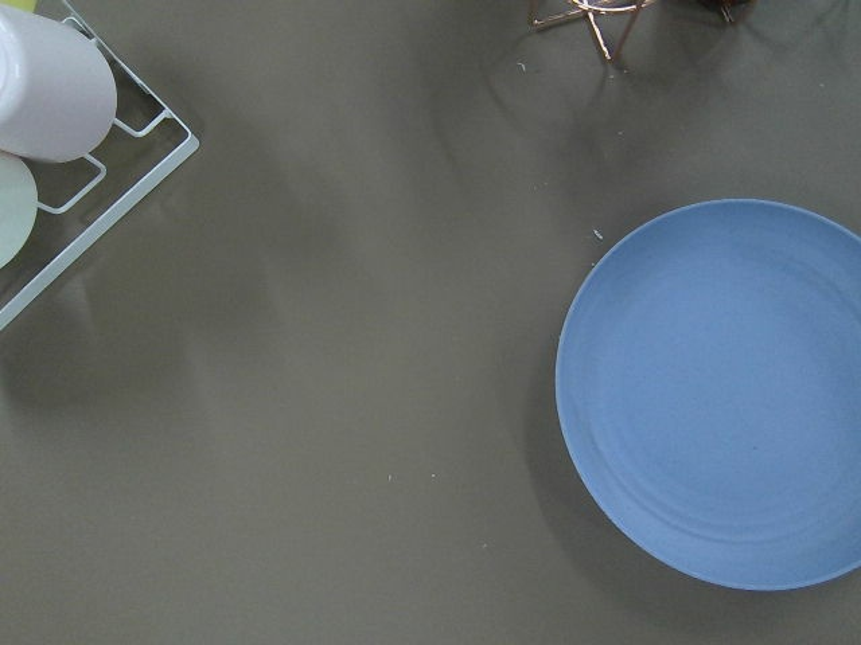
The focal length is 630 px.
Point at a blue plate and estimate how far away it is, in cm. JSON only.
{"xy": [727, 405], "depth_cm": 38.5}
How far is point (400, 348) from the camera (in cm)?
40.0
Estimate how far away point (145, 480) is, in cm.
39.2
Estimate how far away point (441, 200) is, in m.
0.41
